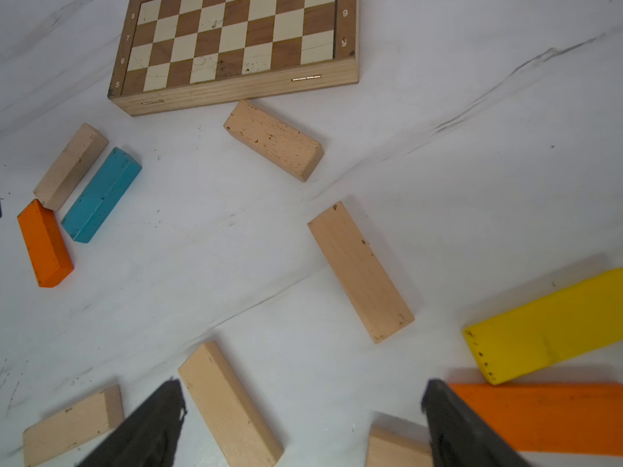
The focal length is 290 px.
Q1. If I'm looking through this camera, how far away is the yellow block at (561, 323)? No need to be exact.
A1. 16 centimetres

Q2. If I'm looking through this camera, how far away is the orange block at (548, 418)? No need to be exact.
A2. 16 centimetres

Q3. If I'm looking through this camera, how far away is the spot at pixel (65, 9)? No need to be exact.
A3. 38 centimetres

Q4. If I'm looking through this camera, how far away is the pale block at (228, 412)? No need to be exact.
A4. 20 centimetres

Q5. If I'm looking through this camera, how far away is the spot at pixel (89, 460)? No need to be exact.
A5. 6 centimetres

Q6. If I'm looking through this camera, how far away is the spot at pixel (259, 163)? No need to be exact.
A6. 25 centimetres

